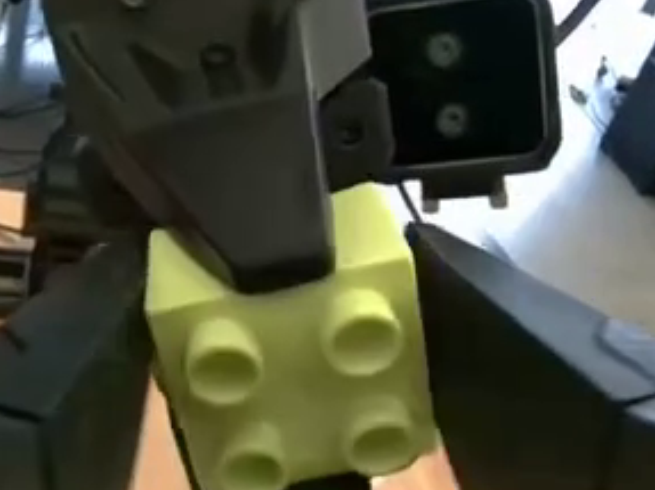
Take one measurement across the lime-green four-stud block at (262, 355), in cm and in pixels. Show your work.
True size ≈ 3.2 cm
Endpoints: (159, 379), (421, 319)
Size in the image = √((421 − 159)² + (379 − 319)²) = 269 px
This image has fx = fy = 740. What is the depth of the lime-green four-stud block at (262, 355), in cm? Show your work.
Distance from the camera = focal length × true size ÷ size in the image = 740 × 3.2 ÷ 269 = 8.8 cm
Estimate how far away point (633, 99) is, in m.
3.615
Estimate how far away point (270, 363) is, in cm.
8.8
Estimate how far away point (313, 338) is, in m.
0.088
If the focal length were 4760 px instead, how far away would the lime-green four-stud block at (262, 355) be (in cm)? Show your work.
Distance from the camera = focal length × true size ÷ size in the image = 4760 × 3.2 ÷ 269 = 56.6 cm
